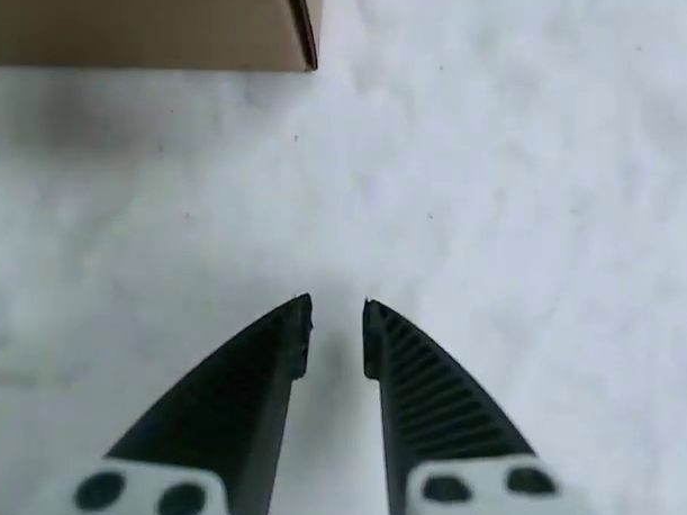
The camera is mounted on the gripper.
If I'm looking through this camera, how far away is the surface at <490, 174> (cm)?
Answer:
about 16.6 cm
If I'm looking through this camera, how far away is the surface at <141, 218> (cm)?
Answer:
about 17.5 cm
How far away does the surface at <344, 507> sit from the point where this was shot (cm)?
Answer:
about 16.0 cm
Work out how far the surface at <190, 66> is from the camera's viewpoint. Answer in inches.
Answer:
about 6.9 in
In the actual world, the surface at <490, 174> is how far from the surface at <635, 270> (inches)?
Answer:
about 2.1 in
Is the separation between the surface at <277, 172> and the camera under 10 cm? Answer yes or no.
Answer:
no
